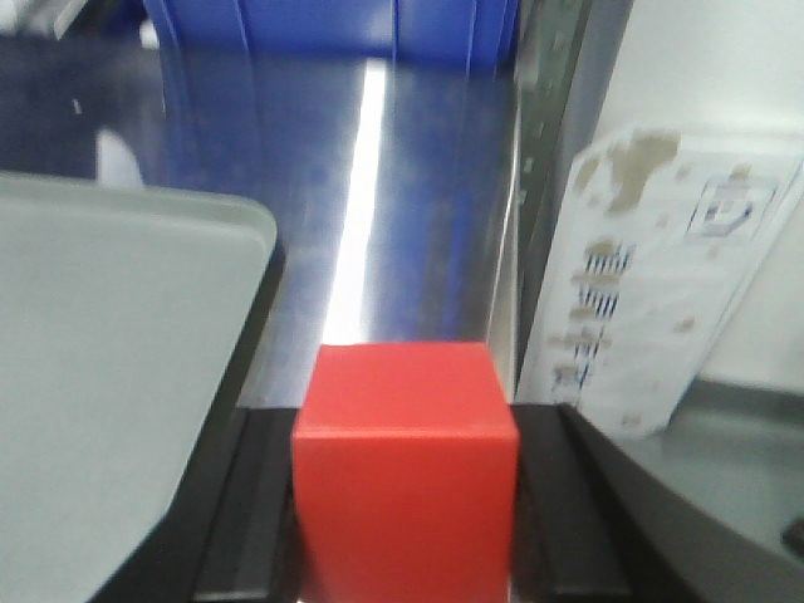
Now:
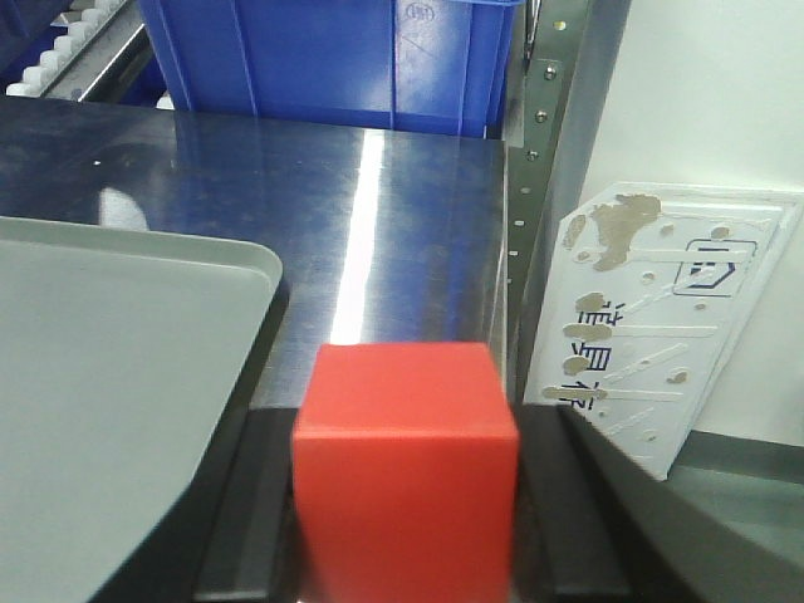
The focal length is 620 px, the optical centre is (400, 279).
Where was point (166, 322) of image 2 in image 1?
[154, 288]
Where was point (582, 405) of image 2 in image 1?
[586, 352]
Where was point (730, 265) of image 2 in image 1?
[746, 210]
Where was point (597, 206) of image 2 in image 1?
[612, 147]
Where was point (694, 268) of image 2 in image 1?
[709, 212]
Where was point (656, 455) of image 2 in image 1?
[657, 402]
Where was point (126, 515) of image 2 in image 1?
[116, 501]
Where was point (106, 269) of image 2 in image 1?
[89, 228]
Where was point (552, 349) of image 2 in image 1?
[558, 297]
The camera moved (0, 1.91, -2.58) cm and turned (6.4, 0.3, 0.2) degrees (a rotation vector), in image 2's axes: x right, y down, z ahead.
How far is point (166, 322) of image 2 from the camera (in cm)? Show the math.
In image 1: (154, 288)
Lens distortion: small
Without the rotation = (154, 288) rotated by (-6.4, -0.3, -0.2) degrees = (148, 359)
Disparity in y = 359 - 322 = 37 px
Pixels from centre = 359 - 279 = 80 px
Depth = (focal length × move down - pixels from centre × move ahead) / disparity = (620 × 1.91 - 80 × (-2.58)) / 37 = (1184.2 - (-206.4)) / 37 = 1390.6 / 37 = 37.6 cm
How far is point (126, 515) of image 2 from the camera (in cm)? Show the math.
In image 1: (116, 501)
Lens distortion: small
Without the rotation = (116, 501) rotated by (-6.4, -0.3, -0.2) degrees = (99, 584)
Disparity in y = 584 - 515 = 69 px
Pixels from centre = 584 - 279 = 305 px
Depth = (focal length × move down - pixels from centre × move ahead) / disparity = (620 × 1.91 - 305 × (-2.58)) / 69 = (1184.2 - (-786.9)) / 69 = 1971.1 / 69 = 28.6 cm
